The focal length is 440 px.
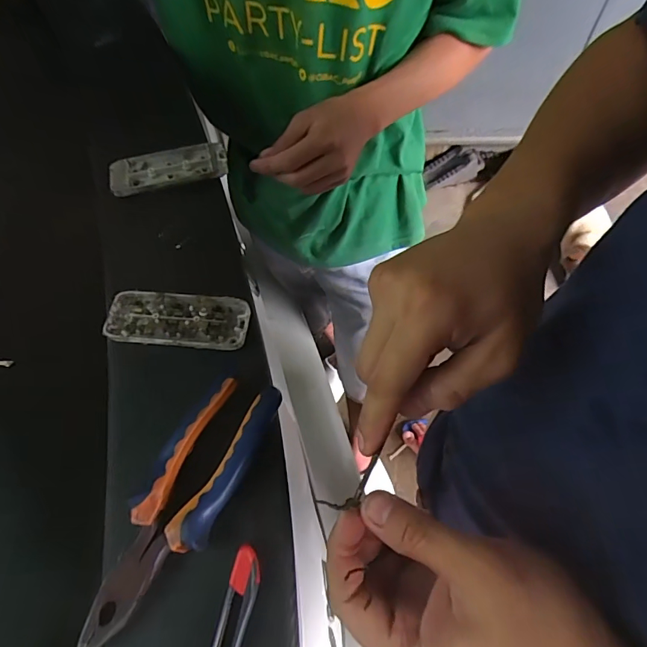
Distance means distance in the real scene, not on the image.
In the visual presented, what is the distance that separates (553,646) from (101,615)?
24.6cm

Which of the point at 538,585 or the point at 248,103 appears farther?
the point at 248,103

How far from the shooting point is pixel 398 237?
0.701 meters

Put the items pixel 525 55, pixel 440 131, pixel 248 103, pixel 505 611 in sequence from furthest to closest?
1. pixel 440 131
2. pixel 525 55
3. pixel 248 103
4. pixel 505 611

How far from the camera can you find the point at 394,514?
22.8 centimetres

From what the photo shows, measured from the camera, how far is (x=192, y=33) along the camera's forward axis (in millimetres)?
538

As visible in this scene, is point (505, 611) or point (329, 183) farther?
point (329, 183)

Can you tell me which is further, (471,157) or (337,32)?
(471,157)

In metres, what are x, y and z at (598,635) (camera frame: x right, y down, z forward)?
(0.125, 0.142, 0.200)

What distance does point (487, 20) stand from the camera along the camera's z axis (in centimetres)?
50.3

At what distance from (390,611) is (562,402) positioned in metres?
0.145

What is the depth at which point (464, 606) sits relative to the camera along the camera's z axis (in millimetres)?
208

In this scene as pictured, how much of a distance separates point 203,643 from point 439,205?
1.809 meters

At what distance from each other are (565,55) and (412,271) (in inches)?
68.27

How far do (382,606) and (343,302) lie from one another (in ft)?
2.140

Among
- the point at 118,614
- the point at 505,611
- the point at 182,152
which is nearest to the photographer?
the point at 505,611

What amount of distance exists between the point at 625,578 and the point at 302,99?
0.548 metres

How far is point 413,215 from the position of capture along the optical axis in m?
0.682

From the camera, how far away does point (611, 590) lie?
0.214m

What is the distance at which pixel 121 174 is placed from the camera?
43.6cm

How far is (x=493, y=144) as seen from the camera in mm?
1892

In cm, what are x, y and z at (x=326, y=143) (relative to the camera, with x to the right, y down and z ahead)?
(0.3, -17.8, 43.6)

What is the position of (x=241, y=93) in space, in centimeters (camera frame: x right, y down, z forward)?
(-10.6, -29.7, 56.9)
